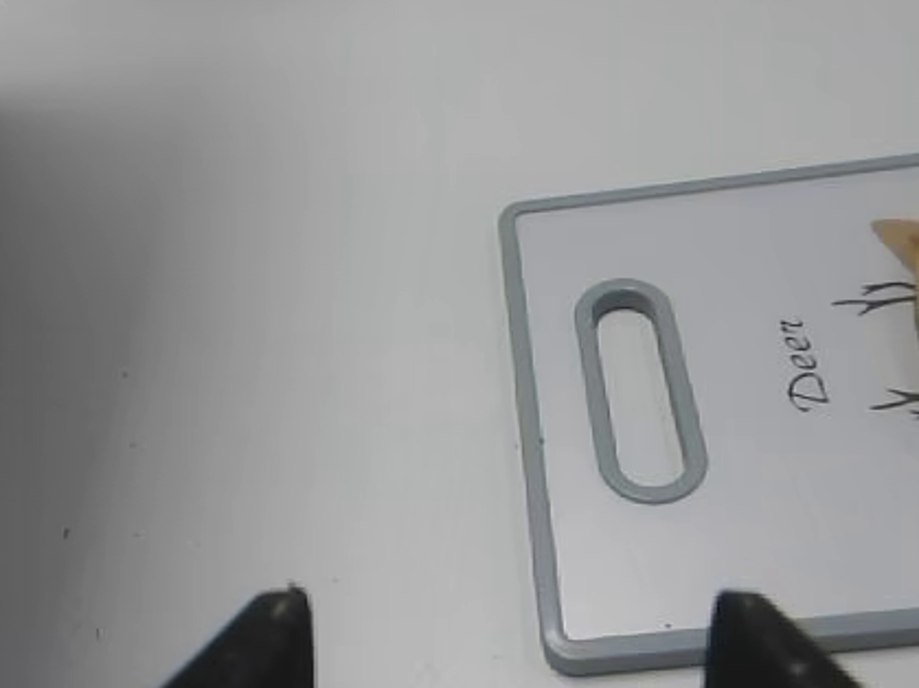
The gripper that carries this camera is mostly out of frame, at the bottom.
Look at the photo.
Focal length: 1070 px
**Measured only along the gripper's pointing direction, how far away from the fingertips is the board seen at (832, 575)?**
Around 8.5 in

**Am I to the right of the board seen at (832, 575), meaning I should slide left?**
No

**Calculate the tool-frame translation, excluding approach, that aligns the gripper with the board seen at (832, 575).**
4.4 in to the right; 4.4 in down

